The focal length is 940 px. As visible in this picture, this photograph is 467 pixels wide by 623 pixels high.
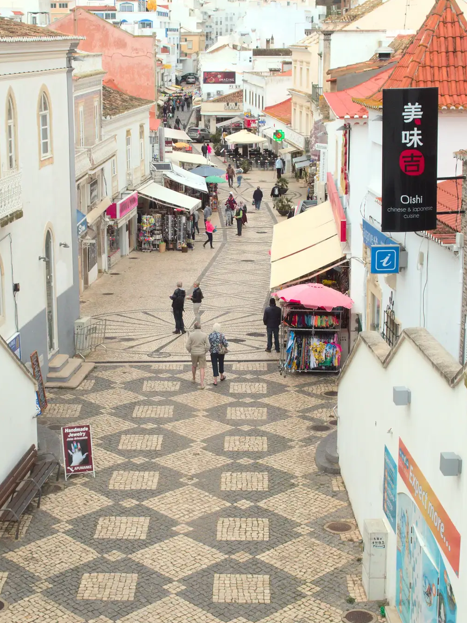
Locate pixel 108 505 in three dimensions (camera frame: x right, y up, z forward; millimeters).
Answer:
(-1793, -2766, 13531)

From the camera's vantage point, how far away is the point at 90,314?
84.2 ft

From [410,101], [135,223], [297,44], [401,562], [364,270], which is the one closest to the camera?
[401,562]

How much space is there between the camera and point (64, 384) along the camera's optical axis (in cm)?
1925

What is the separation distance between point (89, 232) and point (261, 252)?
9048mm

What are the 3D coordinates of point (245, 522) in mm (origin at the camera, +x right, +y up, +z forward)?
(167, -2877, 12958)

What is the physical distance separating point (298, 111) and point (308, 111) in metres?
2.94

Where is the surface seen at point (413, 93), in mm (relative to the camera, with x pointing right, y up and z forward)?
(2244, 2719, 11779)

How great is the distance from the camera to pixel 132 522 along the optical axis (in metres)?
12.9

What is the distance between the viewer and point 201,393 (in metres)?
19.0

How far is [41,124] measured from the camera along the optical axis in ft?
63.4

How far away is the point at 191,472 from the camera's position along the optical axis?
14.8 m

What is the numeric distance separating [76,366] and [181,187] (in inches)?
962

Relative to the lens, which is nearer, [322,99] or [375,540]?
[375,540]

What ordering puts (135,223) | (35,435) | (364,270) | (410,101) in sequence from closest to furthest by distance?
(410,101) → (35,435) → (364,270) → (135,223)

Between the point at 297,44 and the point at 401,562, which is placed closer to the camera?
the point at 401,562

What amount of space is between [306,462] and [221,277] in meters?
16.2

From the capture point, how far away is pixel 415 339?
9187mm

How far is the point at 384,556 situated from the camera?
35.1 feet

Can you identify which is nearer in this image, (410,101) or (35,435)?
(410,101)

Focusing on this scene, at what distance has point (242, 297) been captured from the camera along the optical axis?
28112mm

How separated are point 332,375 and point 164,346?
4502 mm

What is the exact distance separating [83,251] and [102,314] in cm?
319
